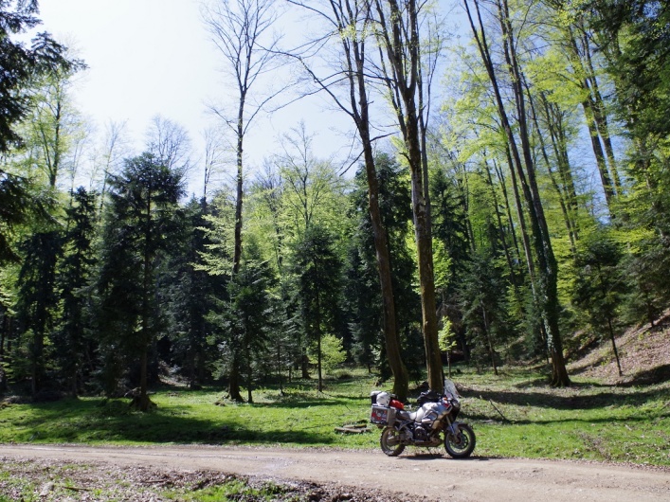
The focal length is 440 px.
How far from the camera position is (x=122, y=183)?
19.5 m

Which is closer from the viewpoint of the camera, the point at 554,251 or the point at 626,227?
the point at 626,227

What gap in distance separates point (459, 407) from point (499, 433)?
310 cm

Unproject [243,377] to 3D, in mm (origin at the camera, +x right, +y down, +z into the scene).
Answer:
(-4108, 5635, 19575)

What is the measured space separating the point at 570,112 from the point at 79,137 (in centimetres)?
2998

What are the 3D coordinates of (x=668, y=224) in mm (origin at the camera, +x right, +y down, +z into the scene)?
(7487, -606, 10256)

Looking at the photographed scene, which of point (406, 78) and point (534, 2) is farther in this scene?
point (534, 2)

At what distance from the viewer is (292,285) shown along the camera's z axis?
81.6ft

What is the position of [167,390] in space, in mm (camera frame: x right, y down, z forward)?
(-10557, 8786, 27442)

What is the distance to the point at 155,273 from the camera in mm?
19642

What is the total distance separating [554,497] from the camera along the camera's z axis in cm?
532

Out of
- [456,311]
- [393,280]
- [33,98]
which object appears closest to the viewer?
[33,98]

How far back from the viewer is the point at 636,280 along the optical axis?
13.1 meters

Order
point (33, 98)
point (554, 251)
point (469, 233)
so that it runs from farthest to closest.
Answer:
point (469, 233)
point (554, 251)
point (33, 98)

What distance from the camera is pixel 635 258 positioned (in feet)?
44.4

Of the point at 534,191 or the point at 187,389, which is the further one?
the point at 187,389

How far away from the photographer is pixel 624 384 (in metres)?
16.3

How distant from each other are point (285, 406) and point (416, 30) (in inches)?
548

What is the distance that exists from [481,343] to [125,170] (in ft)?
75.7

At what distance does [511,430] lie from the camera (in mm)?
10627

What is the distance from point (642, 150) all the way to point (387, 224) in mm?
12484

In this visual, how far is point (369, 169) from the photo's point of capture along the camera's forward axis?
15.1m

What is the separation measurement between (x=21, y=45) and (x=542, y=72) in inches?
729
